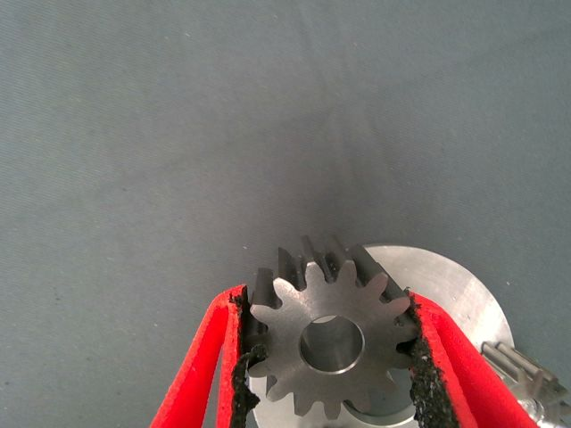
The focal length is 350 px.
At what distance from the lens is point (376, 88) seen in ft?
0.583

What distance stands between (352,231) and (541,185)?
0.107 metres

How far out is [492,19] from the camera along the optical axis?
0.179m

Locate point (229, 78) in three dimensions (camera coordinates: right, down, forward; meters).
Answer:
(-0.031, -0.070, 0.173)

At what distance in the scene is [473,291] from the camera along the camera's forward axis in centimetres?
18.4

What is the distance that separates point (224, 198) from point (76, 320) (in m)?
0.100

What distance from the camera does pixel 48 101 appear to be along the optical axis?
0.168m

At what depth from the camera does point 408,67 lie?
17.8cm

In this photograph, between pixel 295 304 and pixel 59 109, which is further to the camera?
pixel 59 109

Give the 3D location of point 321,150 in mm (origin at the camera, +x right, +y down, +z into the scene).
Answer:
(15, -35, 179)

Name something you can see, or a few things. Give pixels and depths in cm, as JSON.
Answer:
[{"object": "smaller gear", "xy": [533, 385], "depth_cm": 16.0}, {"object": "disc", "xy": [437, 285], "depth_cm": 18.3}]

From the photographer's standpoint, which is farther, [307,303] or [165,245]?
[165,245]

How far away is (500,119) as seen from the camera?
0.183 meters

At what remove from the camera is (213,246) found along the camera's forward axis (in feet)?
0.590

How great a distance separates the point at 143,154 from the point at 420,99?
14.4cm

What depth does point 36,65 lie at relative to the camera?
0.546ft

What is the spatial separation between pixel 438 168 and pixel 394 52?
0.064 meters
